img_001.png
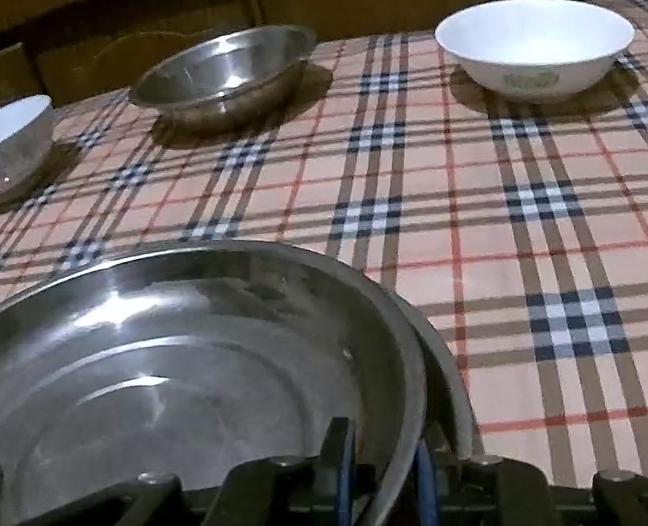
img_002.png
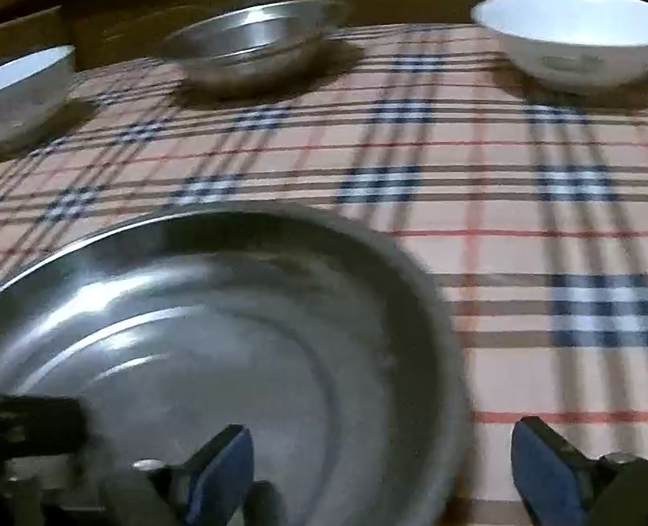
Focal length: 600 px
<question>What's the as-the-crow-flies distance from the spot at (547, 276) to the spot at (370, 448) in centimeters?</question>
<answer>10.9</answer>
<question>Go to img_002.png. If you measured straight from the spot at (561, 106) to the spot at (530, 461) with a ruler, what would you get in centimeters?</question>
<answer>30.5</answer>
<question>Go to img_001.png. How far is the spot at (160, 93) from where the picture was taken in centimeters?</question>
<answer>51.6</answer>
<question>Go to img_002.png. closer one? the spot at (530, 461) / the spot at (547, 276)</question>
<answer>spot at (530, 461)</answer>
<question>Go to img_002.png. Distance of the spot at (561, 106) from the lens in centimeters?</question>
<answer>35.9</answer>
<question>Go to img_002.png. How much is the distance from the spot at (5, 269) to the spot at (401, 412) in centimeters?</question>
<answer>26.5</answer>
